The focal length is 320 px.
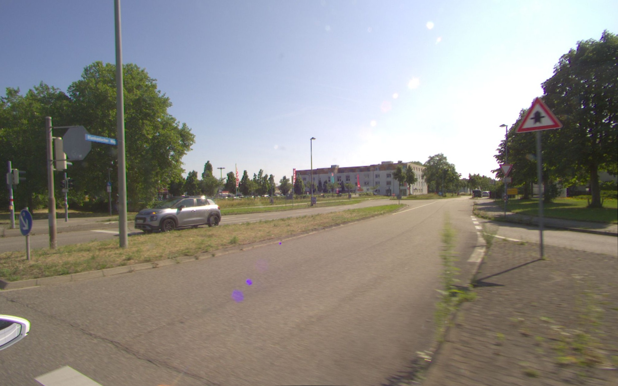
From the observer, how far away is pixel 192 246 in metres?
9.06

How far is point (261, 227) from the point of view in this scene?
14.6 m

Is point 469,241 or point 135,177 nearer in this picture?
point 469,241

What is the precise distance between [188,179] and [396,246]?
7642 centimetres

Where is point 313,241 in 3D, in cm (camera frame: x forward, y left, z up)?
(1098, -13, -142)

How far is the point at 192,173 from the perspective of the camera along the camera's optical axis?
78.9m

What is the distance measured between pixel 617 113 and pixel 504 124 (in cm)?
1333

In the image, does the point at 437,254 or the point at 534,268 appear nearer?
the point at 534,268

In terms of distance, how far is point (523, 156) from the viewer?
3225 cm

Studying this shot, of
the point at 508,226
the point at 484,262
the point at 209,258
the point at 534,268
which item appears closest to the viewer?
the point at 534,268

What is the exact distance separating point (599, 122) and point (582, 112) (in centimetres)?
206

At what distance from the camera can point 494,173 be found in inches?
1751

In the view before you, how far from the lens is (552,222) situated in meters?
16.2

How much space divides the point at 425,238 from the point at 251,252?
6366mm

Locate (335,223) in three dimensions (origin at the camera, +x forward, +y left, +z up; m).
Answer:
(15.90, -1.31, -1.18)

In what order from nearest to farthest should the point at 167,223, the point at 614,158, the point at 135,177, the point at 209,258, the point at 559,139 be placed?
the point at 209,258
the point at 167,223
the point at 614,158
the point at 559,139
the point at 135,177

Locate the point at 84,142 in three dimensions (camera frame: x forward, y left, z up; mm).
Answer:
(8650, 6158, 1489)

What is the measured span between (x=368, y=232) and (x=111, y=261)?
31.0ft

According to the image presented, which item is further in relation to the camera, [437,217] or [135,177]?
[135,177]

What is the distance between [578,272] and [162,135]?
122 feet

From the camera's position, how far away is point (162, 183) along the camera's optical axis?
1558 inches

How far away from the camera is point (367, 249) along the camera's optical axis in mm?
9142

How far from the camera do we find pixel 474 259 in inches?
300
